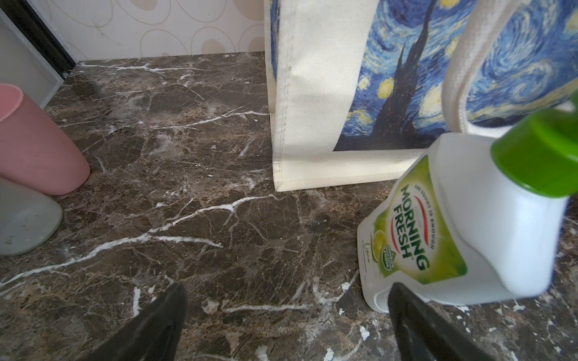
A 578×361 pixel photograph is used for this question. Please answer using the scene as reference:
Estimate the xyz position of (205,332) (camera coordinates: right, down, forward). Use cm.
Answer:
(-7.6, 13.3, 18.9)

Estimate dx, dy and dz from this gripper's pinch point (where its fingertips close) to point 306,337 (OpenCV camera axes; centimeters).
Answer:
(1.8, 8.7, 9.3)

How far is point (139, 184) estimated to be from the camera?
0.271 m

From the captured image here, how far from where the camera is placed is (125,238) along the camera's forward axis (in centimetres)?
23.3

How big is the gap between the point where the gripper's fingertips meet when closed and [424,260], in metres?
0.089

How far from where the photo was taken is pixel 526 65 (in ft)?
0.547

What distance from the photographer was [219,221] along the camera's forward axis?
246mm

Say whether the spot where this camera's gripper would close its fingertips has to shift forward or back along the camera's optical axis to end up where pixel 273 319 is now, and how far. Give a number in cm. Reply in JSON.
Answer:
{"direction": "forward", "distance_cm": 10.0}

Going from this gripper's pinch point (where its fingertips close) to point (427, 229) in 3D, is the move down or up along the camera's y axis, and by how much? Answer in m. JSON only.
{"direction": "up", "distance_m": 0.023}

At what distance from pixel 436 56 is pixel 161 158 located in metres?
0.334

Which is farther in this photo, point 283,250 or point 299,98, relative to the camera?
point 283,250

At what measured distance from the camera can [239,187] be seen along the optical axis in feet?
0.893

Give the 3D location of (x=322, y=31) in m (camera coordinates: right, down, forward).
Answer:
(0.023, -0.087, 0.127)

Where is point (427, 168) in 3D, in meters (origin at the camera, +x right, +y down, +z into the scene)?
(0.090, -0.007, 0.130)

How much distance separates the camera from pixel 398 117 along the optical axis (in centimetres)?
18.4

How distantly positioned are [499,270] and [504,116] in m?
0.194

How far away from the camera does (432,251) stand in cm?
11.8

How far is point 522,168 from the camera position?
7.9cm

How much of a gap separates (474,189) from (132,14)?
61.0cm

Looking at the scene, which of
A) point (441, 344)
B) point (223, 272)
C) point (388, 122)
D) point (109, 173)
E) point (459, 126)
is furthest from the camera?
point (109, 173)

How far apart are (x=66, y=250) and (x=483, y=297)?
14.31 inches

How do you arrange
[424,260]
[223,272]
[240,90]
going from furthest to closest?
[240,90] → [223,272] → [424,260]

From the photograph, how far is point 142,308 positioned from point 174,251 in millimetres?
54

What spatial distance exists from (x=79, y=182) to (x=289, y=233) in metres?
0.281

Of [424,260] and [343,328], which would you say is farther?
[343,328]

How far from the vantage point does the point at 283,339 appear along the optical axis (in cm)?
18.8

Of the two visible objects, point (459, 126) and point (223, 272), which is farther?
point (223, 272)
